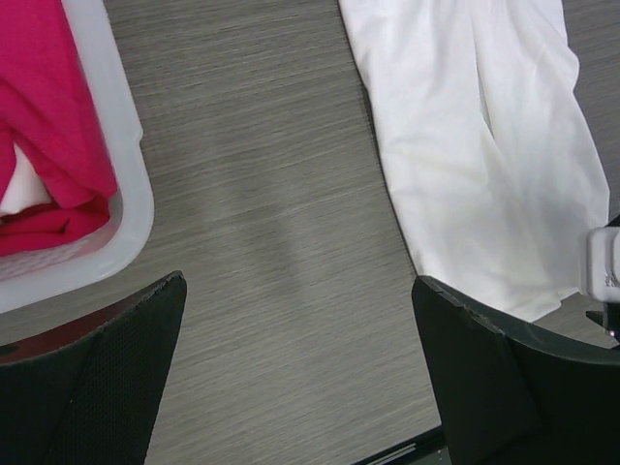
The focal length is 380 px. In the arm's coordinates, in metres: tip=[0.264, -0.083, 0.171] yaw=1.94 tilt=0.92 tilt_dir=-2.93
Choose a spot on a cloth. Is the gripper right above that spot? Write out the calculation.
Cloth: at (498, 188)
Spot straight below the gripper: (265, 262)
Error right in the image ≈ 0.205 m
Error up in the image ≈ 0.064 m
Image right, in the arm's axes = (cos(yaw), sin(yaw)) = (cos(1.94), sin(1.94)) = (-0.361, 0.933)
Image up, in the arm's axes = (-sin(yaw), cos(yaw)) = (-0.933, -0.361)
Move = error right · image right + error up · image up = 0.205 · (-0.361, 0.933) + 0.064 · (-0.933, -0.361) = (-0.134, 0.168) m
Target = tip + move = (0.264, -0.083) + (-0.134, 0.168) = (0.130, 0.085) m
Distance to move = √((-0.134)² + 0.168²) = 0.215 m
Lined up (within 0.02 m)? 0.215 ≥ 0.02, so no
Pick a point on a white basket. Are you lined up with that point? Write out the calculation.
White basket: at (33, 276)
Spot straight below the gripper: (265, 262)
Error right in the image ≈ -0.119 m
Error up in the image ≈ 0.000 m
Image right, in the arm's axes = (cos(yaw), sin(yaw)) = (cos(1.94), sin(1.94)) = (-0.361, 0.933)
Image up, in the arm's axes = (-sin(yaw), cos(yaw)) = (-0.933, -0.361)
Move = error right · image right + error up · image up = -0.119 · (-0.361, 0.933) + 0.000 · (-0.933, -0.361) = (0.043, -0.111) m
Target = tip + move = (0.264, -0.083) + (0.043, -0.111) = (0.307, -0.194) m
Distance to move = √(0.043² + (-0.111)²) = 0.119 m
Lined up (within 0.02 m)? 0.119 ≥ 0.02, so no
